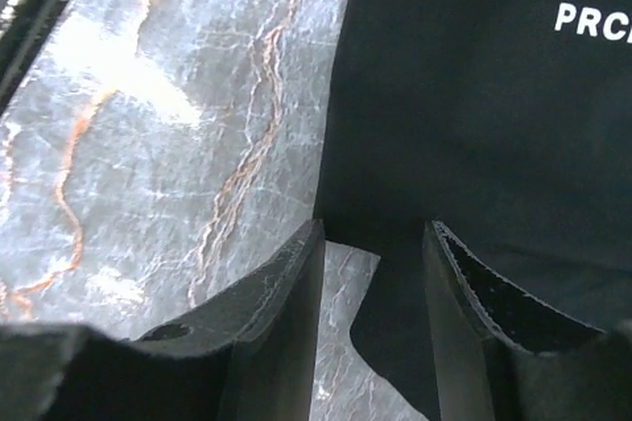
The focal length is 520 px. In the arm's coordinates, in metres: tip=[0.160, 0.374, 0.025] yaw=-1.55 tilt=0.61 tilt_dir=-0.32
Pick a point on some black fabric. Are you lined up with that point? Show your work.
Black fabric: at (624, 174)
Going straight down, the gripper lands at: (366, 221)
Error right in the image ≈ 0.084 m
Error up in the image ≈ 0.010 m
Image right, in the arm's axes = (cos(yaw), sin(yaw)) = (cos(-1.55), sin(-1.55)) = (0.021, -1.000)
Image up, in the arm's axes = (-sin(yaw), cos(yaw)) = (1.000, 0.021)
Move = error right × image right + error up × image up = 0.084 × (0.021, -1.000) + 0.010 × (1.000, 0.021) = (0.012, -0.084) m
New position = tip + move = (0.160, 0.374) + (0.012, -0.084) = (0.172, 0.290) m
Distance to move = √(0.012² + (-0.084)²) = 0.085 m
Lined up (within 0.02 m)? 0.085 ≥ 0.02, so no
